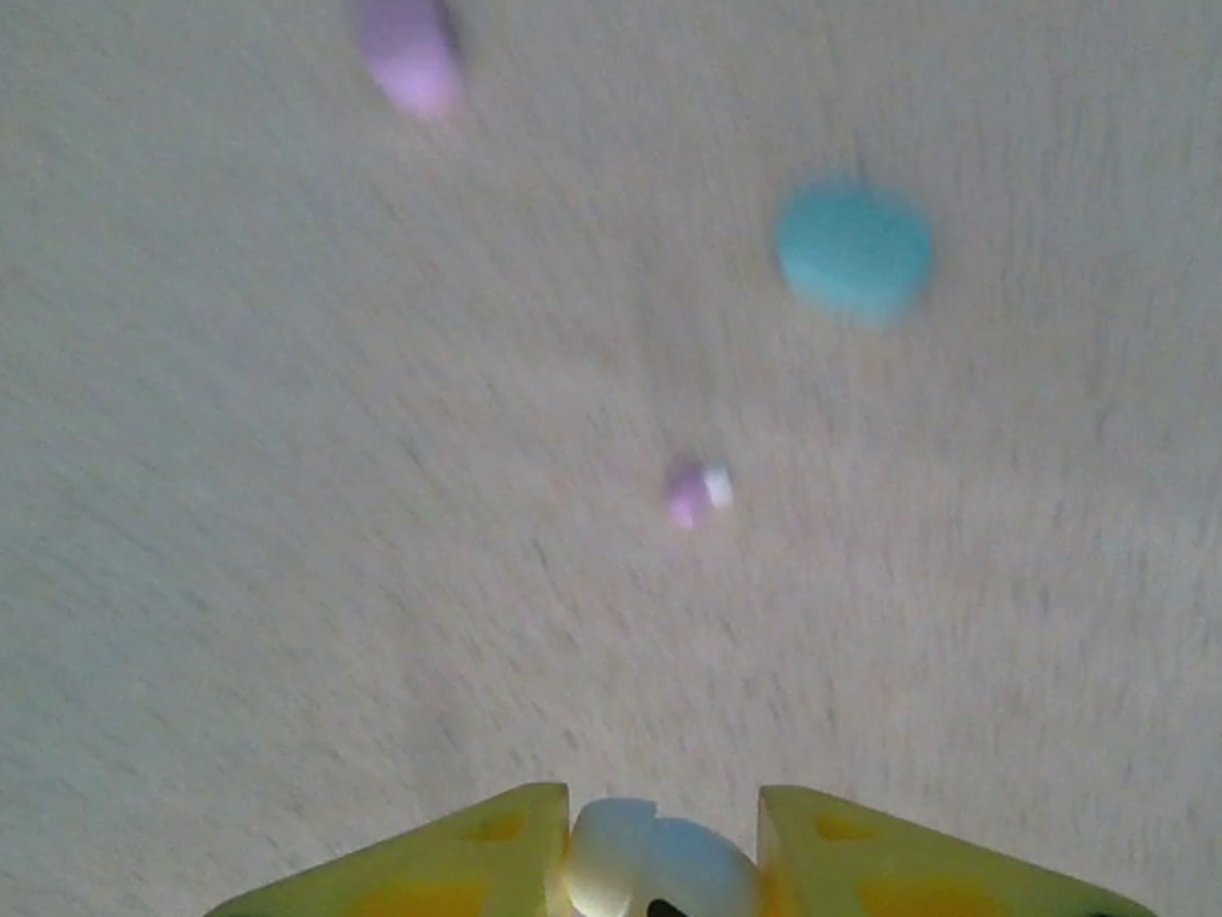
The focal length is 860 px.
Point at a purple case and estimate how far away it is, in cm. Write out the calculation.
Location: (409, 40)
Endpoints: (361, 55), (455, 31)
Apparent size = √((455 − 361)² + (55 − 31)²) = 97 px
True size ≈ 4.2 cm
Distance = focal length × true size ÷ apparent size = 860 × 4.2 ÷ 97 = 37.2 cm
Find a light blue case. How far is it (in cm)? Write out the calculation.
Location: (853, 249)
Endpoints: (776, 226), (930, 272)
Apparent size = √((930 − 776)² + (272 − 226)²) = 161 px
True size ≈ 5.9 cm
Distance = focal length × true size ÷ apparent size = 860 × 5.9 ÷ 161 = 31.5 cm
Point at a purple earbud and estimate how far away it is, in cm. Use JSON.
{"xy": [695, 491], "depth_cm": 32.5}
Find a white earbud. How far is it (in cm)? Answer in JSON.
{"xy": [662, 893], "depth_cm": 8.0}
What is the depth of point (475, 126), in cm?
38.1
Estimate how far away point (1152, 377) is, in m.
0.31
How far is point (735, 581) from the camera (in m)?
0.33
